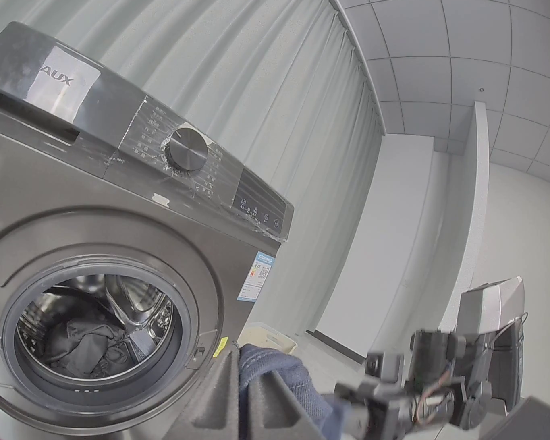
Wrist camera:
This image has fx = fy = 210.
I'm trying to tell which is farther from the camera, the spot at (401, 174) or the spot at (298, 267). Answer: The spot at (401, 174).
Which is closest to the camera between the spot at (417, 205) and the spot at (273, 249)? Answer: The spot at (273, 249).
What's the length of the vector from the spot at (417, 205) to the spot at (273, 249)? Answer: 2.74 m.
